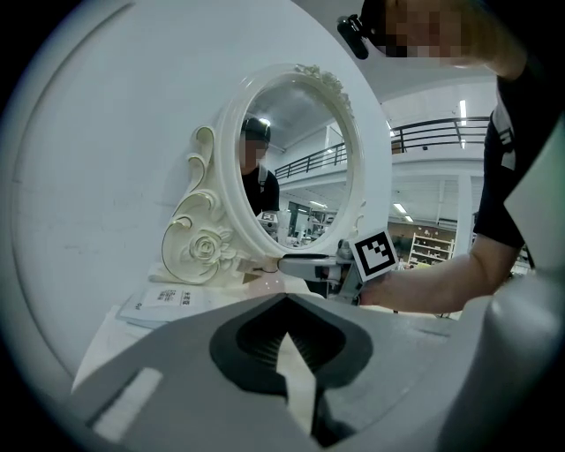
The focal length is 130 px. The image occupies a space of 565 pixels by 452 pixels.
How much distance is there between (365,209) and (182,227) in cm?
65.8

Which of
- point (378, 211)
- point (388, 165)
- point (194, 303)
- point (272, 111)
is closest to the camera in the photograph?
point (194, 303)

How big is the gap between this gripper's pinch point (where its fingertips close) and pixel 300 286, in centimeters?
28.0

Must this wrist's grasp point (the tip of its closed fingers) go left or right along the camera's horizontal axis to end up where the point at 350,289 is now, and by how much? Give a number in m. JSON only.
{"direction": "right", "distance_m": 0.093}

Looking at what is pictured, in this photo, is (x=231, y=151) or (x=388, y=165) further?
(x=388, y=165)

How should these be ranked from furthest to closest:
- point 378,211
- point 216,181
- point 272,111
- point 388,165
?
point 388,165, point 378,211, point 272,111, point 216,181

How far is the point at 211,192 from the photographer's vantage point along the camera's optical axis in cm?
23.1

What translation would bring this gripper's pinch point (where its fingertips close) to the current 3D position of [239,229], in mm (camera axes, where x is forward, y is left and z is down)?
(156, 99, -48)

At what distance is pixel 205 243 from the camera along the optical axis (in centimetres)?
22.8

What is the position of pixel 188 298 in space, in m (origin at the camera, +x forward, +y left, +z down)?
(0.191, 0.170, 0.128)

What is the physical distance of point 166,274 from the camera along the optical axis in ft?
0.658

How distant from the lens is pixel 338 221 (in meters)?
0.488

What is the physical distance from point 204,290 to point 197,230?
0.124 meters

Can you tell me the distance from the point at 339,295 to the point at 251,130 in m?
0.399

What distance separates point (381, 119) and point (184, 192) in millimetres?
1304

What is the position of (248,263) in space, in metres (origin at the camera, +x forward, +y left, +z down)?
(0.252, 0.069, 0.071)

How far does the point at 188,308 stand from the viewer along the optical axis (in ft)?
0.558

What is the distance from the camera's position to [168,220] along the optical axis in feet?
0.654

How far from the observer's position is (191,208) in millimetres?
219

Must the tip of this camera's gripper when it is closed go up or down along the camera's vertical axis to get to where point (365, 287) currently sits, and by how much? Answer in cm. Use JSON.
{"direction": "down", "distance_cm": 4.1}

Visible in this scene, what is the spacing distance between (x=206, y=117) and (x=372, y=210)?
0.763m

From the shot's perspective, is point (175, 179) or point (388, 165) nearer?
point (175, 179)

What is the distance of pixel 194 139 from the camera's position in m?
0.196

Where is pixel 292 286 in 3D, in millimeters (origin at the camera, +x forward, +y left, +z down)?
(352, -25, 165)

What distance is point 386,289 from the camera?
17.2 cm

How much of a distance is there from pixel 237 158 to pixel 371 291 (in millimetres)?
352

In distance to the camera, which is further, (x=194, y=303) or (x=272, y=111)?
(x=272, y=111)
